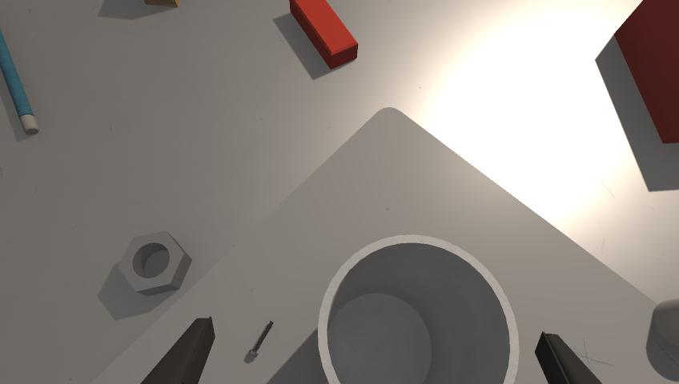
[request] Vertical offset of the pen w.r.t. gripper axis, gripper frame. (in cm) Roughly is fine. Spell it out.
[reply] Up three centimetres
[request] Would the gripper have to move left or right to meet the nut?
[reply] Left
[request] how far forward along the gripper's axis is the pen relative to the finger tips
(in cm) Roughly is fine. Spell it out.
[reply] Eighteen centimetres
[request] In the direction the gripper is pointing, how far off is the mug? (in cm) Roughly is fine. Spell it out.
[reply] Eight centimetres
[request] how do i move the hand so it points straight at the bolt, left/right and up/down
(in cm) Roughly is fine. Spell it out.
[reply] Left six centimetres, down eight centimetres
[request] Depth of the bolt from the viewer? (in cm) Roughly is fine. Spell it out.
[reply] Twenty-three centimetres
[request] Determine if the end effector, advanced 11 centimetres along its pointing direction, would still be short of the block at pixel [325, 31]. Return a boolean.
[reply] True
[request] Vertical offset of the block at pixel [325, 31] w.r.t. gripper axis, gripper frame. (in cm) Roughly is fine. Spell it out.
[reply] Up six centimetres
